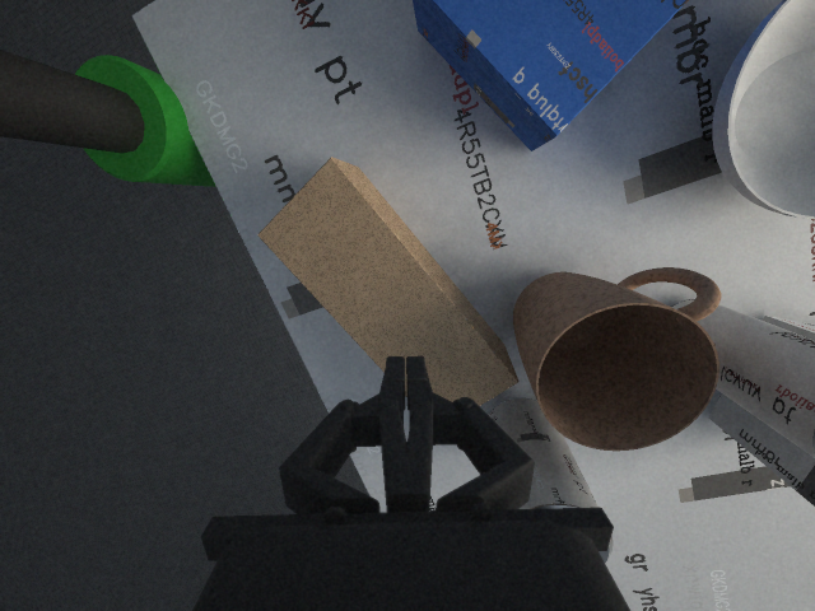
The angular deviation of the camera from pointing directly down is 19 degrees.
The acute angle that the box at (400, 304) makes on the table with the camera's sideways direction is 49 degrees.
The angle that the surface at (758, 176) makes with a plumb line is 55 degrees.
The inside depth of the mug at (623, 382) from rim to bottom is 4.3 inches.
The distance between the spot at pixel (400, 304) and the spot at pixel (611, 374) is 6.6 inches.
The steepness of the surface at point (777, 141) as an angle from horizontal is 0 degrees.
